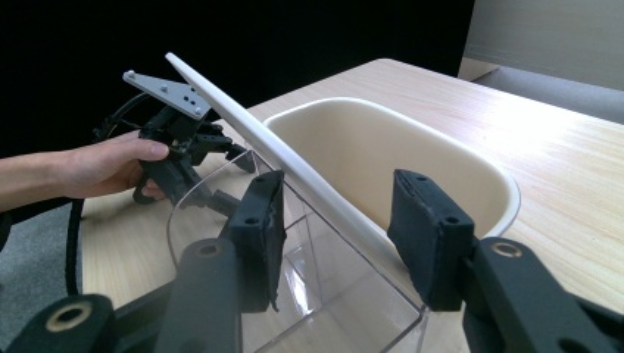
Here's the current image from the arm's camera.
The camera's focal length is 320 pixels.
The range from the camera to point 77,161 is 32 centimeters.
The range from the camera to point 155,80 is 29 centimeters.
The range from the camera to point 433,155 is 19 centimeters.
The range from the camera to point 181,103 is 30 centimeters.
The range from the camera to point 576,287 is 24 centimeters.
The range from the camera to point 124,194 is 42 centimeters.
